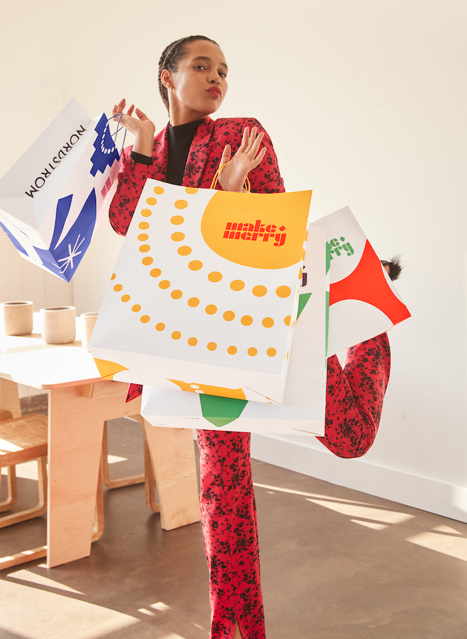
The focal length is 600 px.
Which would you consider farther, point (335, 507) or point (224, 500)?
point (335, 507)

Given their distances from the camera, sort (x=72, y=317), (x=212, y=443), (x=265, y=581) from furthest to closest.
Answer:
(x=72, y=317), (x=265, y=581), (x=212, y=443)

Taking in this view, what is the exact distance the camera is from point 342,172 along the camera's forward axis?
2.58 metres

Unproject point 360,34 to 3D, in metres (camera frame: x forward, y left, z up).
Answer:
(2.43, -0.51, 1.15)

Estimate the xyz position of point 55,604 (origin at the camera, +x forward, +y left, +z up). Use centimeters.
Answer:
(175, 52, -83)

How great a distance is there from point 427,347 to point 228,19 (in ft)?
6.06

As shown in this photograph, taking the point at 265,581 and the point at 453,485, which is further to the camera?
the point at 453,485

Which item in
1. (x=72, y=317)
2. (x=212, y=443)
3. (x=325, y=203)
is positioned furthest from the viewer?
(x=325, y=203)

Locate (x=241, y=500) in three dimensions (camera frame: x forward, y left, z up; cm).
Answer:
(135, -2, -41)

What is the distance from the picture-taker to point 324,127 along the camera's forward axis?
2.62 metres

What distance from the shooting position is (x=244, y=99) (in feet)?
9.64

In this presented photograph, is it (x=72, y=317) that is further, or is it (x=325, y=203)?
(x=325, y=203)

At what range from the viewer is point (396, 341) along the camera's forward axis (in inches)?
97.3

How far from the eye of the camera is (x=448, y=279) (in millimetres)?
2277

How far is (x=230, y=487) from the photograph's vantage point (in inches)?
52.2

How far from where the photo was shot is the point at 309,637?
155 cm

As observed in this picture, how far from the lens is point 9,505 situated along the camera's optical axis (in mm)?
2373

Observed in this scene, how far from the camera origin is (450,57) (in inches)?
85.6

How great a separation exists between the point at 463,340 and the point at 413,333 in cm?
21

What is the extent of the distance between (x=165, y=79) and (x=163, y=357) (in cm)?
82

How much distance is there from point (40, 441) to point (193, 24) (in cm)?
227

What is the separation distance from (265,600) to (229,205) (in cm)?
126

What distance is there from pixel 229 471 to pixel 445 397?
1298mm
